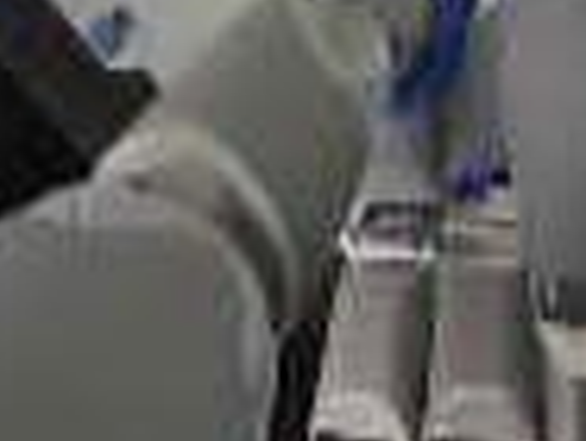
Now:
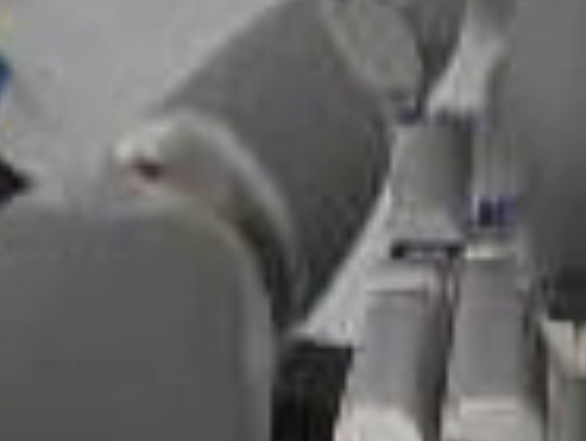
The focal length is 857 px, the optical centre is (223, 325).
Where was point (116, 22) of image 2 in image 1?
out of view
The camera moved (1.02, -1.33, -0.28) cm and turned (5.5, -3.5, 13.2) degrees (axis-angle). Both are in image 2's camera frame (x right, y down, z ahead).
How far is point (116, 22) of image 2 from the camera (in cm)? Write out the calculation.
Same point in image 1: out of view, so can't triangulate
Estimated depth ≈ 19.7 cm
